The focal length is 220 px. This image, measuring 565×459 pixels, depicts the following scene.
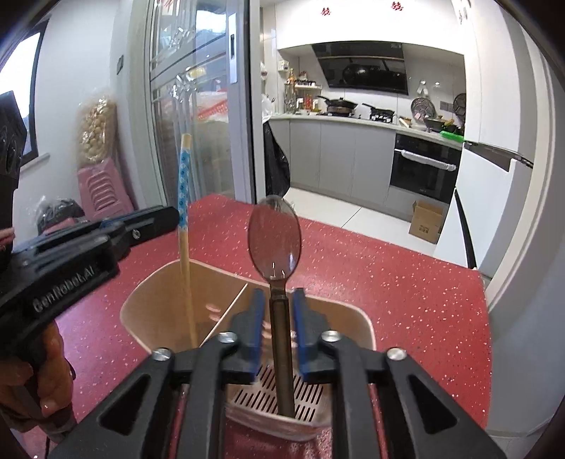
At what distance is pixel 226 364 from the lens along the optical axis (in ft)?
0.23

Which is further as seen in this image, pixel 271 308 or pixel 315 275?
pixel 315 275

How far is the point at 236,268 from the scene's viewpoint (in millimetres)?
359

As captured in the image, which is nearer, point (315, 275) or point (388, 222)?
point (315, 275)

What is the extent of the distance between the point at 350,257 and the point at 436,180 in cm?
154.8

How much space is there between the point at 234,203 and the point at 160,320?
488 mm

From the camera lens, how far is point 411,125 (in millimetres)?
1564

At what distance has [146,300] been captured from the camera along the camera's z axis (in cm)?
13.8

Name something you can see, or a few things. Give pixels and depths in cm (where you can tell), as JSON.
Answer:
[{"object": "spoon", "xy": [274, 240], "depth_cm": 13.1}, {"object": "red speckled table", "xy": [388, 282], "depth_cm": 31.5}, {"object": "divider", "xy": [226, 307]}, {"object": "holder", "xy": [353, 311], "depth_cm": 12.0}]

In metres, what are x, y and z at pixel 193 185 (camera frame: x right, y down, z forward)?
(-0.336, -0.225, 0.811)

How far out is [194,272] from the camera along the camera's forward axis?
162 mm

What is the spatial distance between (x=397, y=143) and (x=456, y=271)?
4.923 ft

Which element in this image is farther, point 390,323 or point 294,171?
point 294,171

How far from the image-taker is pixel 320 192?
2.13m

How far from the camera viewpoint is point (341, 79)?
5.789 feet

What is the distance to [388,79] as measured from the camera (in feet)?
4.83

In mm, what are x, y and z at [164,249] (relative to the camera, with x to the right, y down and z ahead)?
(-233, 18, 410)

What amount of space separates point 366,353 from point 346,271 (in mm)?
285
